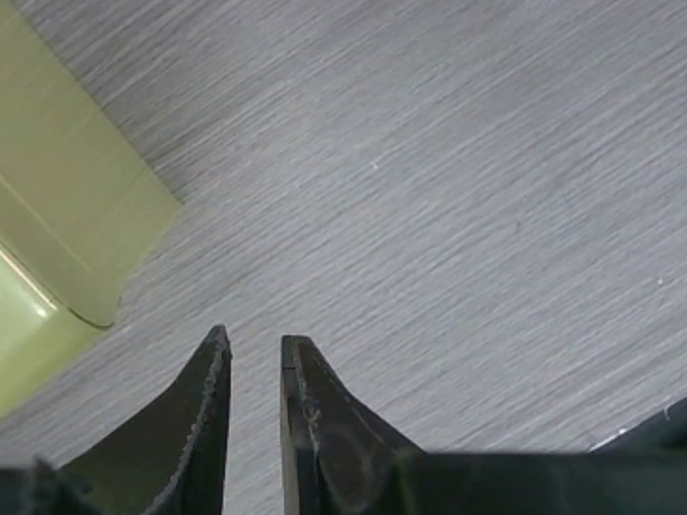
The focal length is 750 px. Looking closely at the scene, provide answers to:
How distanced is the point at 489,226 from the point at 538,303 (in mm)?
44

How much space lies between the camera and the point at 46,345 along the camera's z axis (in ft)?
0.476

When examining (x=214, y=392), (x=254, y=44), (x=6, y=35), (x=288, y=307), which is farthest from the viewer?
(x=288, y=307)

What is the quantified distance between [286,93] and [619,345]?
0.193 m

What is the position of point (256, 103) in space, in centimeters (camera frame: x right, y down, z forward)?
(-3.8, -6.7, 31.8)

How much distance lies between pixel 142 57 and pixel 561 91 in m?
0.181

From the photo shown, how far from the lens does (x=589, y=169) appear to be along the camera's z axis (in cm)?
34.0

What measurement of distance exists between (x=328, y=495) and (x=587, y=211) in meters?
0.296

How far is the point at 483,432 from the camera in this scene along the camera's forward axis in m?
0.360

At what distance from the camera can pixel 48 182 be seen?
184 millimetres

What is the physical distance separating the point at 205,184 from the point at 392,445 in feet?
0.809

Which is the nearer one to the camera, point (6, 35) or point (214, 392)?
point (214, 392)

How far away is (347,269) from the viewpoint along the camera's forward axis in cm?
33.7

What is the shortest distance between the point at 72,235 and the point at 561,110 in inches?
9.19

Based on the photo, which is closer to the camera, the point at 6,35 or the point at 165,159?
the point at 6,35

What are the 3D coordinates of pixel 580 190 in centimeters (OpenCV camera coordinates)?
(10.5, -3.0, 34.1)

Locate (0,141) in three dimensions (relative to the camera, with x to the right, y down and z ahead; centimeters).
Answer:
(-8.3, -2.8, 17.3)

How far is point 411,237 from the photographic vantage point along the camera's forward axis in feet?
1.107

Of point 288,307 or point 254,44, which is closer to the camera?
point 254,44

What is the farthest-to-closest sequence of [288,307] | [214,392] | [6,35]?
[288,307] → [6,35] → [214,392]

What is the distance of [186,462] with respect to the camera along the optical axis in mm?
80

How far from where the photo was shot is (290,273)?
1.099ft

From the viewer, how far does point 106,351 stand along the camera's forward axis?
33.3 centimetres
